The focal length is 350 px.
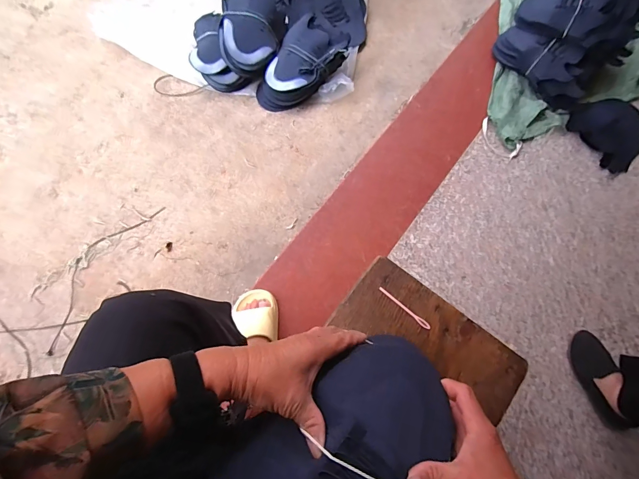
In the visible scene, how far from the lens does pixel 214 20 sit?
108.9cm

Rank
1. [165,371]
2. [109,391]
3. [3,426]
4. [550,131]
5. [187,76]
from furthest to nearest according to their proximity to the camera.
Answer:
[187,76], [550,131], [165,371], [109,391], [3,426]

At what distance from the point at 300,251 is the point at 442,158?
481 mm

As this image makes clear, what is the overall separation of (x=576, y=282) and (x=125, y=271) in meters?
1.163

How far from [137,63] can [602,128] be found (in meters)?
1.439

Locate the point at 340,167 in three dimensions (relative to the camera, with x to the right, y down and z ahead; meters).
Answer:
(0.060, -0.198, 0.982)

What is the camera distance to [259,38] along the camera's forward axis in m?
1.009

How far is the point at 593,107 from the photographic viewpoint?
3.392ft

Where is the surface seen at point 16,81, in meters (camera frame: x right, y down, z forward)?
(-0.938, -0.489, 1.130)

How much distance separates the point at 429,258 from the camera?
0.894 m

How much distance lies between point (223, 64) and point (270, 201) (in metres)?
0.429

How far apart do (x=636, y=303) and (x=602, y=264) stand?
0.399ft

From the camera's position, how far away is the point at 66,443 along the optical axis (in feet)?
0.749

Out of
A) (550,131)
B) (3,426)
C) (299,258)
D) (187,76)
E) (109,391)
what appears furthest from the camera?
(187,76)

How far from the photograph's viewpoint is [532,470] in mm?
744

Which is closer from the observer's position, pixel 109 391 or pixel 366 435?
pixel 109 391

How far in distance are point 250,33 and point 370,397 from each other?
101.7cm

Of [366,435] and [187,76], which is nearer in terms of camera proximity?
[366,435]

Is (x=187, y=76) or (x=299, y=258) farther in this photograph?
(x=187, y=76)

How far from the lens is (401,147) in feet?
3.186

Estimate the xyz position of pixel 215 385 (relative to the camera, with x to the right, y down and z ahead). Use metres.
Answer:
(-0.086, 0.122, 0.290)

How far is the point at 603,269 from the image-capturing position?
907 mm

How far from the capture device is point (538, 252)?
2.983ft
